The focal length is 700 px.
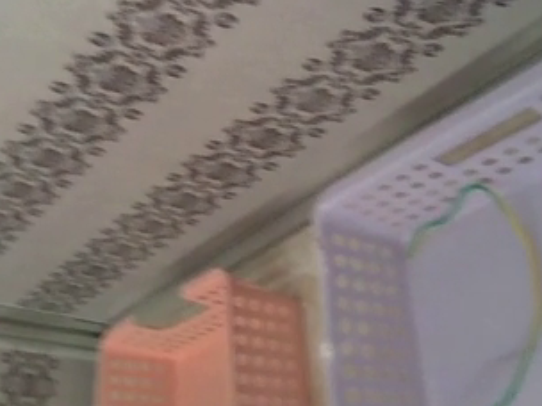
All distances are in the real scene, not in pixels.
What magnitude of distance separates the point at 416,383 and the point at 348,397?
0.061m

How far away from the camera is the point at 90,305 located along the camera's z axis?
2.788 feet

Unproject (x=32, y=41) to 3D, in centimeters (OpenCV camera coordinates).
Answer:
(-15.4, -10.4, 45.1)

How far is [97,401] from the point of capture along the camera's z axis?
645 millimetres

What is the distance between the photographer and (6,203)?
0.626m

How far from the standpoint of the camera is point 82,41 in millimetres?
456

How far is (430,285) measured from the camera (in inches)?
19.01

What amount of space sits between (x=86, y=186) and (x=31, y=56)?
0.170 metres

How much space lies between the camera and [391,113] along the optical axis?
0.545 meters

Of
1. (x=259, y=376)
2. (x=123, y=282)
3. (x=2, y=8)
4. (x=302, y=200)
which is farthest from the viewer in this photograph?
(x=123, y=282)

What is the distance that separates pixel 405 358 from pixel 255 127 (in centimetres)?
21.0

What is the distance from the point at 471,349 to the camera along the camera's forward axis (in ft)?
1.458

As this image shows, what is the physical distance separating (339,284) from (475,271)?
89 millimetres

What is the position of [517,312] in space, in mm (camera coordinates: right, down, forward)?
(150, 67, 426)

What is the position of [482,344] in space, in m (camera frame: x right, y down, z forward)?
(0.132, 0.089, 0.440)

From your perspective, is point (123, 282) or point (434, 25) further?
point (123, 282)

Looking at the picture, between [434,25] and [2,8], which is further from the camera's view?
[434,25]

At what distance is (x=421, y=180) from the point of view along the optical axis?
17.43 inches

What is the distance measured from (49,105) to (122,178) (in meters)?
0.111

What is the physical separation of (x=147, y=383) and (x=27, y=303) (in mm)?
233

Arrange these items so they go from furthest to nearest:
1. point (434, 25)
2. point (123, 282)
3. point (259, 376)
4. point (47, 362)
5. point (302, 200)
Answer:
point (47, 362)
point (123, 282)
point (302, 200)
point (259, 376)
point (434, 25)

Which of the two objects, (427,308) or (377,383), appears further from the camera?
(427,308)

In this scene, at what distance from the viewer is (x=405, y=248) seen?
1.659 feet
